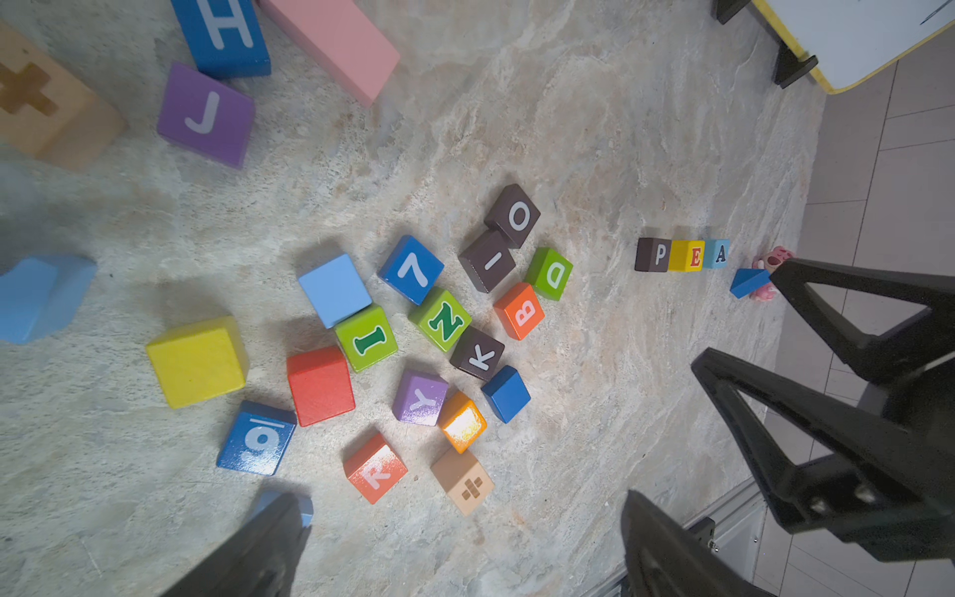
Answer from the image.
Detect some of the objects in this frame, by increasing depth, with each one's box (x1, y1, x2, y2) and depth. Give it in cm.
- blue block: [172, 0, 271, 79], 14.2 cm
- purple block: [157, 63, 255, 169], 14.2 cm
- yellow block: [146, 316, 249, 408], 14.5 cm
- pink block: [260, 0, 399, 107], 16.1 cm
- blue block: [217, 401, 296, 475], 17.6 cm
- blue block: [299, 254, 372, 328], 18.1 cm
- green block: [335, 304, 398, 372], 18.9 cm
- blue block: [378, 235, 445, 305], 19.9 cm
- green block: [408, 287, 473, 352], 20.9 cm
- orange block: [344, 433, 408, 504], 21.1 cm
- purple block: [392, 369, 449, 426], 21.8 cm
- orange block: [438, 391, 487, 453], 23.1 cm
- orange block: [494, 282, 545, 340], 24.4 cm
- green block: [524, 247, 573, 301], 25.1 cm
- blue block: [481, 366, 531, 423], 25.2 cm
- yellow block: [669, 240, 705, 272], 32.6 cm
- blue block: [703, 239, 730, 269], 35.0 cm
- blue block: [730, 269, 771, 298], 40.6 cm

